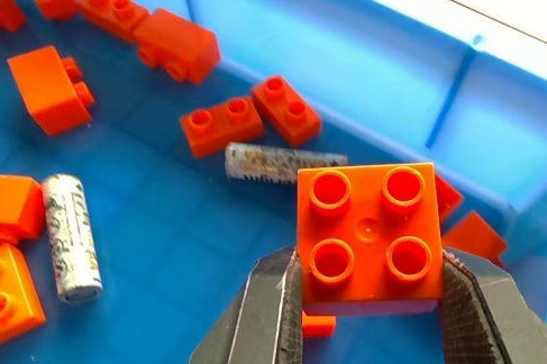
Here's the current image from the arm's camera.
The orange brick located at (x=370, y=233) width? No need to be exact.

3 cm

The orange brick located at (x=370, y=233) or the silver-grey battery located at (x=74, y=261), farther from camera?

The silver-grey battery

